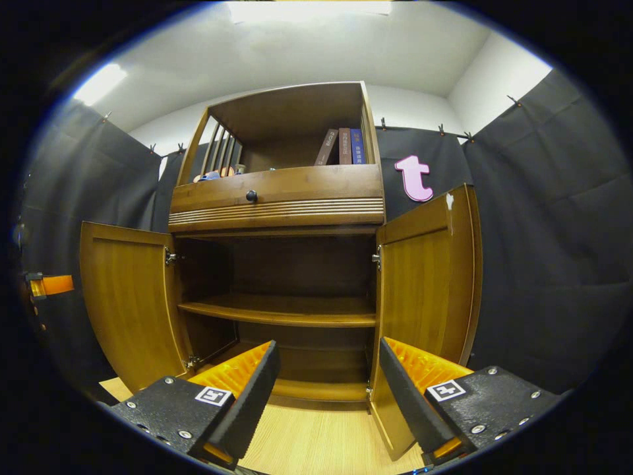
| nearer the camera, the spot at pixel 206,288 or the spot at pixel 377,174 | The spot at pixel 377,174. |
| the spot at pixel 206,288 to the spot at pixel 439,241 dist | 67 cm. |
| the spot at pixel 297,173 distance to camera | 44 cm. |
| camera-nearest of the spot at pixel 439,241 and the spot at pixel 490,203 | The spot at pixel 439,241. |
